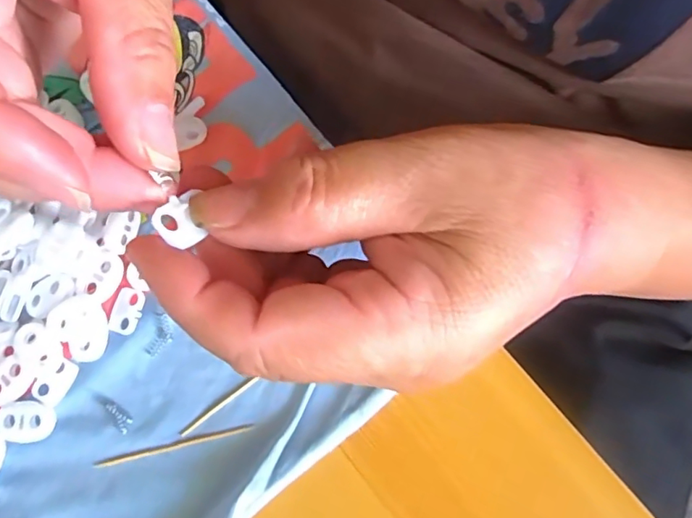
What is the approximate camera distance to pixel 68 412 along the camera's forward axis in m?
0.196

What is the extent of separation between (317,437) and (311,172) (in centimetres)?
11.1

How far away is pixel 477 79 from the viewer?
217 mm

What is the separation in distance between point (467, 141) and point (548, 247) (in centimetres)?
3.0

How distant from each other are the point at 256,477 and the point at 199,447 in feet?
0.084

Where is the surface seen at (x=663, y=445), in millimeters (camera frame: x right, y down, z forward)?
(167, 100, 308)

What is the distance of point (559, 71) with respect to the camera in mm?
204

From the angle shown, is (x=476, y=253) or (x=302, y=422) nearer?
(x=476, y=253)

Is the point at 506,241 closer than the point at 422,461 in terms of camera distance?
Yes

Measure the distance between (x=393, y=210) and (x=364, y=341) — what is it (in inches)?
1.27

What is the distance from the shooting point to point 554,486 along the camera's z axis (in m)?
0.206

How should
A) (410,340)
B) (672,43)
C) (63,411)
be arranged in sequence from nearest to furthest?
(410,340)
(672,43)
(63,411)

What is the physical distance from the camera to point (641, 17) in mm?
166

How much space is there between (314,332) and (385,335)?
0.015 m

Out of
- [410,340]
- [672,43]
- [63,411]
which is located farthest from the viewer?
[63,411]

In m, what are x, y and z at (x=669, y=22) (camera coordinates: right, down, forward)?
(0.088, -0.065, 0.164)

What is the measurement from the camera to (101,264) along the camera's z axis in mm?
208

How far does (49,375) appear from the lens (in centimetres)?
19.7

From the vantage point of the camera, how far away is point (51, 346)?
197 millimetres

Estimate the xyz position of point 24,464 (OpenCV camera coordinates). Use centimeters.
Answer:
(-12.3, 7.9, 19.1)

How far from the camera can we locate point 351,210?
0.417ft

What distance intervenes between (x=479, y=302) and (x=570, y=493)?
0.412 ft

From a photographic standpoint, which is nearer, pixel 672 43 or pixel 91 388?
pixel 672 43
